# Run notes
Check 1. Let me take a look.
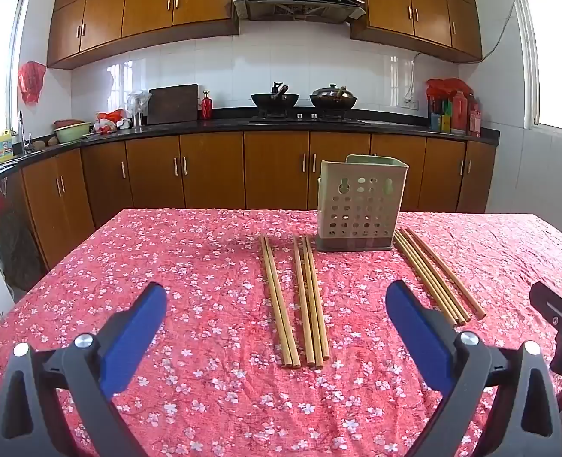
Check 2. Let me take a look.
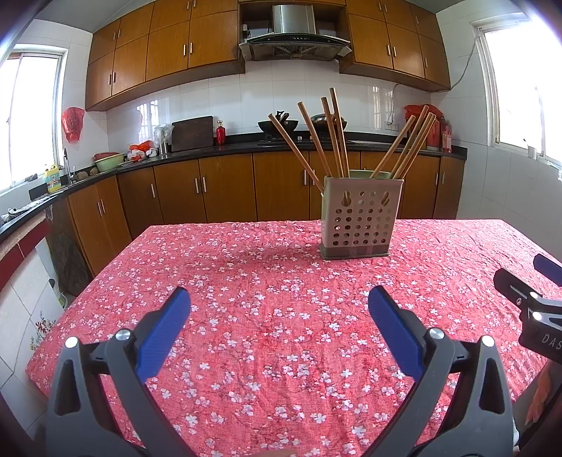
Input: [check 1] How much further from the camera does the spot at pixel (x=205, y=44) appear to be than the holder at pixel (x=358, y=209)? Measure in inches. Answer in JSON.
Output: {"estimate_in": 49.0}
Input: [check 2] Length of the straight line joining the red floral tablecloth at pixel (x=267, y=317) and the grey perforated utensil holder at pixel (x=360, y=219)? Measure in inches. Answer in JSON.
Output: {"estimate_in": 8.3}
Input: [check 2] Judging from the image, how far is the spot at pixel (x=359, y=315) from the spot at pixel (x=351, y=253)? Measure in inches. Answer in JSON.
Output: {"estimate_in": 5.5}
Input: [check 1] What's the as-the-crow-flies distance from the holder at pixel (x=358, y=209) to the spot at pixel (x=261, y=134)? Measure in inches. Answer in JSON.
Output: {"estimate_in": 46.4}
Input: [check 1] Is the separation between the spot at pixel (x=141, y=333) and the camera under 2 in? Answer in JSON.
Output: {"estimate": false}
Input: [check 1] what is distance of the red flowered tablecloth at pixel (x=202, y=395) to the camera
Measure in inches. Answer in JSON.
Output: {"estimate_in": 7.4}
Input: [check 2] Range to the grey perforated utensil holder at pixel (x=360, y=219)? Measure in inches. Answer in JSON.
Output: {"estimate_in": 13.3}
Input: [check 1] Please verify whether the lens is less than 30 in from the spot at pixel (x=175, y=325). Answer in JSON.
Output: {"estimate": true}
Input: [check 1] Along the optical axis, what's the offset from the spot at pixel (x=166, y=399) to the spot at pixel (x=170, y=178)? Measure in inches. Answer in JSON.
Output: {"estimate_in": 52.1}
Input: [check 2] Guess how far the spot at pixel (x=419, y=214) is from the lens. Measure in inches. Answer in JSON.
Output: {"estimate_in": 64.0}
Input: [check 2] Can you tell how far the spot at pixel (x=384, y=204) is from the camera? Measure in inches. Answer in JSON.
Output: {"estimate_in": 12.8}
